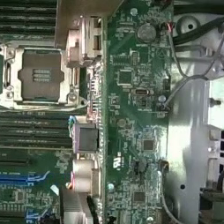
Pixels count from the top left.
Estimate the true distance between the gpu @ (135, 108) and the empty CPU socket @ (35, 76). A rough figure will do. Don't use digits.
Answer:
twelve centimetres
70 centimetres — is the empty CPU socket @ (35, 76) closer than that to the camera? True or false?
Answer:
true
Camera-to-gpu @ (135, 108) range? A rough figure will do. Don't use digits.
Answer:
forty centimetres
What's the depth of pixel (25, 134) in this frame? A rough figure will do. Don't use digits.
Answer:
thirty-seven centimetres
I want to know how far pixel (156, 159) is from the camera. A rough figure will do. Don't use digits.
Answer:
forty centimetres
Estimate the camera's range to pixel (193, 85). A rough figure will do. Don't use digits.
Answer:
forty-one centimetres
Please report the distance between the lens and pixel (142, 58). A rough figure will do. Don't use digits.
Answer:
forty centimetres
